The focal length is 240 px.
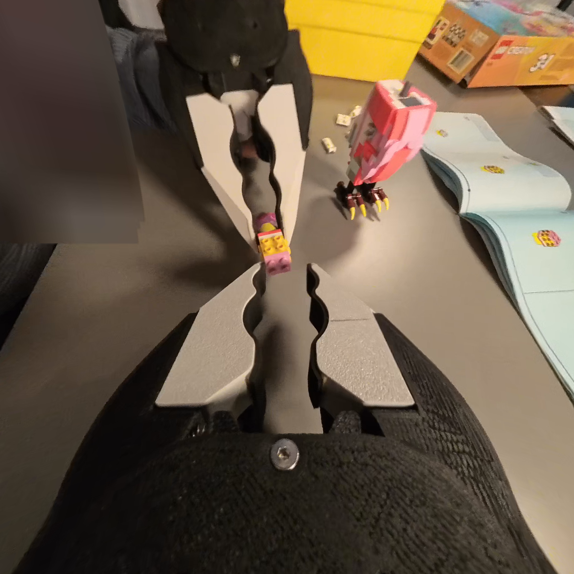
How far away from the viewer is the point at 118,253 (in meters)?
0.184

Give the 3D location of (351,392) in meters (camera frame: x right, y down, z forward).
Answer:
(0.018, 0.029, 0.066)

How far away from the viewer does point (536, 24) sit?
36.8cm

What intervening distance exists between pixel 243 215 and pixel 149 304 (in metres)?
0.089

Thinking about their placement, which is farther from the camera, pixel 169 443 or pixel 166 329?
pixel 166 329

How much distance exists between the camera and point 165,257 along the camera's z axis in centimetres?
18.6

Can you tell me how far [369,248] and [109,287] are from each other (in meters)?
0.204

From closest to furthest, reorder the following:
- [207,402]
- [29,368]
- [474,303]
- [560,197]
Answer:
[207,402] → [29,368] → [474,303] → [560,197]

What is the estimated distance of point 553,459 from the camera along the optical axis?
0.473ft

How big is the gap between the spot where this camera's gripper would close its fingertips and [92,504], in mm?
126

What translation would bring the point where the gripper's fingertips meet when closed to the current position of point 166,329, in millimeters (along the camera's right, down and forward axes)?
(-80, 42, 7)

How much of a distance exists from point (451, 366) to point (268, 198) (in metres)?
0.200

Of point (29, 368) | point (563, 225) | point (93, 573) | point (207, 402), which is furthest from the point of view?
point (563, 225)

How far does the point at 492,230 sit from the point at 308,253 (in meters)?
0.164

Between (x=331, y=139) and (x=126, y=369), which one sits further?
(x=331, y=139)

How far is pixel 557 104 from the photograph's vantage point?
39.0cm

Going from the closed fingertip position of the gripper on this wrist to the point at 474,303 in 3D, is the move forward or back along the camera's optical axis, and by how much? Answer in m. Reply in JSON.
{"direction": "forward", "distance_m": 0.040}

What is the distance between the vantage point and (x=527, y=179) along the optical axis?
0.251 metres

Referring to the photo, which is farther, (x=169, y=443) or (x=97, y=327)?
(x=97, y=327)

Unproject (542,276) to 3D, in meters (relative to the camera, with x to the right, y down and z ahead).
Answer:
(0.215, -0.009, 0.203)

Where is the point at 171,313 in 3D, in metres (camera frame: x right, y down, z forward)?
(-0.079, 0.018, 0.166)

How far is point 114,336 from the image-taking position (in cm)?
15.4

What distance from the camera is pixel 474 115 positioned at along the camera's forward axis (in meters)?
0.343

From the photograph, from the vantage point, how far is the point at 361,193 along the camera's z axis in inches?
9.44

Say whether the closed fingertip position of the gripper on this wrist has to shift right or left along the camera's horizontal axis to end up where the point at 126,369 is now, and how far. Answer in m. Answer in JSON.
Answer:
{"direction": "left", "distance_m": 0.097}

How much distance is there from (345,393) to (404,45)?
46.0cm

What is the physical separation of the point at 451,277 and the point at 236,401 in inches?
8.18
